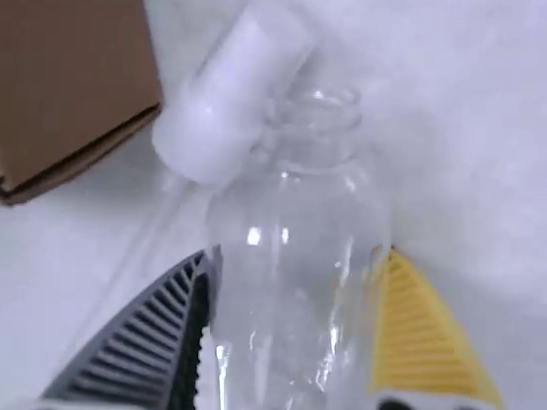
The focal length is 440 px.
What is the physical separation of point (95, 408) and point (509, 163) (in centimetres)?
10.1

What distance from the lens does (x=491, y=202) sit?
0.364 ft

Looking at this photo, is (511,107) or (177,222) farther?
(177,222)

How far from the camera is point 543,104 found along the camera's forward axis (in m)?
0.096

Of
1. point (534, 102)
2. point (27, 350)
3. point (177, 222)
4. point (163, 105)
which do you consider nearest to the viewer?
point (534, 102)

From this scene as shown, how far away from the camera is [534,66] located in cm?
9.3

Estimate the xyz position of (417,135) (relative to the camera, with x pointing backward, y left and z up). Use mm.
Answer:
(-109, -35, 17)

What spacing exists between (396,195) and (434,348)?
3.9 centimetres

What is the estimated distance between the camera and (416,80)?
0.102 meters

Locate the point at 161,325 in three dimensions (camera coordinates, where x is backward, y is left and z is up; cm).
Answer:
(-10.4, 2.6, -2.8)

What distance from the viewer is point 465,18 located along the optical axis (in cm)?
9.3

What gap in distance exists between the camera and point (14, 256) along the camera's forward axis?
0.200m

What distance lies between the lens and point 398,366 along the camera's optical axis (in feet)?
0.322

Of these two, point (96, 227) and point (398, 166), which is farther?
point (96, 227)

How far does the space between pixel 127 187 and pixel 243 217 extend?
0.148ft

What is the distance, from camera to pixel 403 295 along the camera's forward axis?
11.8cm

